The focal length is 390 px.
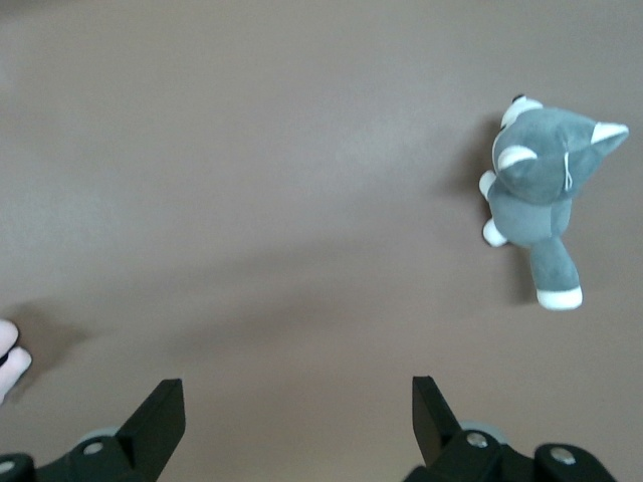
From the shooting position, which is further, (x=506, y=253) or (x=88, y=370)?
(x=88, y=370)

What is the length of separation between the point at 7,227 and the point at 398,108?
2.118 feet

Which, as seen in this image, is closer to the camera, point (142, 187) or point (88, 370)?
point (142, 187)

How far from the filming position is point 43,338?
64.3 centimetres

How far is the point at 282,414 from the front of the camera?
2.127ft

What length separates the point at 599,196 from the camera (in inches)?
23.04

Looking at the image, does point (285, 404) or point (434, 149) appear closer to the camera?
point (434, 149)

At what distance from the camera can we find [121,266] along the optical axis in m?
0.623

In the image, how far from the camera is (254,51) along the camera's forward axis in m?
0.574

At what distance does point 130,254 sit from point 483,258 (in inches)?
22.04

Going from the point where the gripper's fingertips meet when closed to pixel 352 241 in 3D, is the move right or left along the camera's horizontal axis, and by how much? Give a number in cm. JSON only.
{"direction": "right", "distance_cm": 5.5}

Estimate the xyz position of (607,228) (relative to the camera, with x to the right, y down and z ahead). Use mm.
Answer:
(435, -22, 591)

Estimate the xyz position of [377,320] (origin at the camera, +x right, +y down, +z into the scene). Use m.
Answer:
(0.085, 0.125, 0.623)

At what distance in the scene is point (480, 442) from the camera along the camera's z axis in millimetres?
102

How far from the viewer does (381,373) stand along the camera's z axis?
2.080 ft

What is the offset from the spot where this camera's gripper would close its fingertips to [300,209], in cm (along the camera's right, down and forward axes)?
(-2.5, -11.1, 43.9)

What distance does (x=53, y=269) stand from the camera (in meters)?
0.627

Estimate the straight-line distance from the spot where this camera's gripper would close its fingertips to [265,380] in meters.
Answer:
0.513

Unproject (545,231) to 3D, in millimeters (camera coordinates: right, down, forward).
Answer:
(295, -15, 515)

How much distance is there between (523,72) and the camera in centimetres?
56.5

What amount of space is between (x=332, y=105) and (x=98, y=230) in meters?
0.416

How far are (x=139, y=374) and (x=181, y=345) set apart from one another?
90 millimetres

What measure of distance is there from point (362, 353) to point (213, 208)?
1.090 ft

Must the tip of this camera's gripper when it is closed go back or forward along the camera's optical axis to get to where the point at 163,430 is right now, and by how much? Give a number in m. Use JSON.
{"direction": "back", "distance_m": 0.033}

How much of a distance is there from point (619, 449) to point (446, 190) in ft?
1.701
